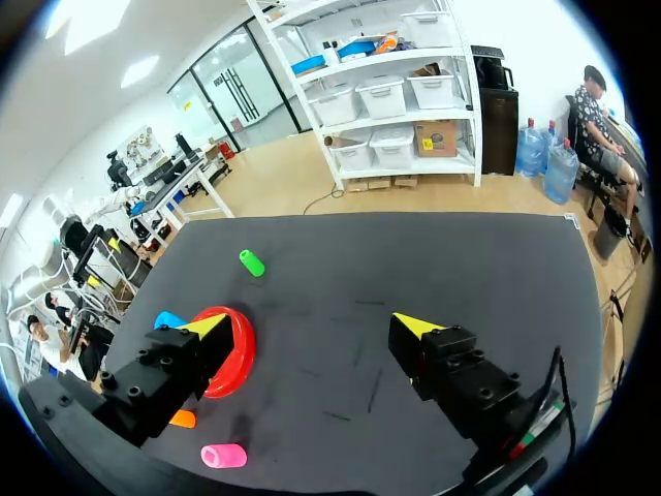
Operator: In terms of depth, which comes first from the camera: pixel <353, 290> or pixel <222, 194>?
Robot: pixel <353, 290>
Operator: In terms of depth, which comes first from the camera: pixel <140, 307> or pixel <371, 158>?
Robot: pixel <140, 307>
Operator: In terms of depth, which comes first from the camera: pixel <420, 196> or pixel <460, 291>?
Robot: pixel <460, 291>
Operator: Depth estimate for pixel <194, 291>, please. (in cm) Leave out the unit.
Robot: 45.6
